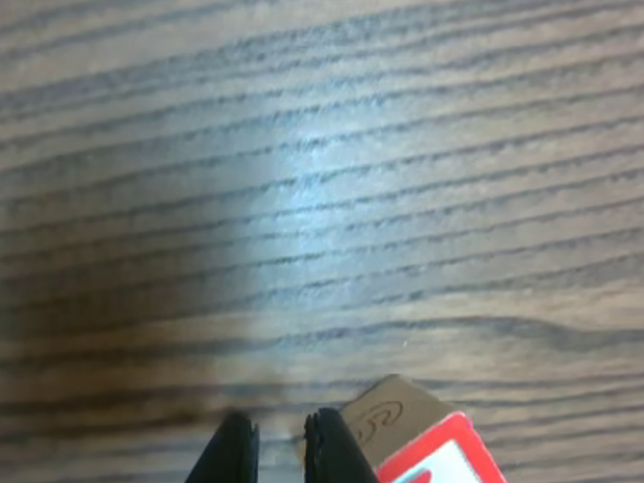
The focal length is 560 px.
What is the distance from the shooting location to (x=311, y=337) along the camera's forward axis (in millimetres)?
125

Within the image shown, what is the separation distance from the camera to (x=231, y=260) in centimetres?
12.1

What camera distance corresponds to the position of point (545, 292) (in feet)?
0.454

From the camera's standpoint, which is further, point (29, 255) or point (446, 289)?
point (446, 289)

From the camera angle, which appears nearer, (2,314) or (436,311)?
(2,314)

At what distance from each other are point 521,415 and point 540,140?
66mm

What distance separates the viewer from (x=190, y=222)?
0.392 feet

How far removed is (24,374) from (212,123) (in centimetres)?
6.7

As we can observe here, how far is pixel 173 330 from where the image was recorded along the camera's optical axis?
118mm

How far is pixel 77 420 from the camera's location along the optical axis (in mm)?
113

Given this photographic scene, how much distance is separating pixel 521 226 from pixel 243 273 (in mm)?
68

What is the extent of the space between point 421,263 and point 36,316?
0.086 meters

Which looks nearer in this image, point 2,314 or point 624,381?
point 2,314

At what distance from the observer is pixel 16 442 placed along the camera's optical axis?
11.1 cm

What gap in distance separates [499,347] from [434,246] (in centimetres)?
2.9

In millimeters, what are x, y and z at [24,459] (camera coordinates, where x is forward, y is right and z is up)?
(111, -62, -46)

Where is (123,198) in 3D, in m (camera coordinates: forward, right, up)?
(0.116, -0.043, 0.009)

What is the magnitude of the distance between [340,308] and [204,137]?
0.049m

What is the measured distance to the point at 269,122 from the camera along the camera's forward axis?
124 millimetres

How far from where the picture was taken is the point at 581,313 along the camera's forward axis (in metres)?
0.140

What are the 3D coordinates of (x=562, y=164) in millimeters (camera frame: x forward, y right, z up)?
(140, 58, 19)
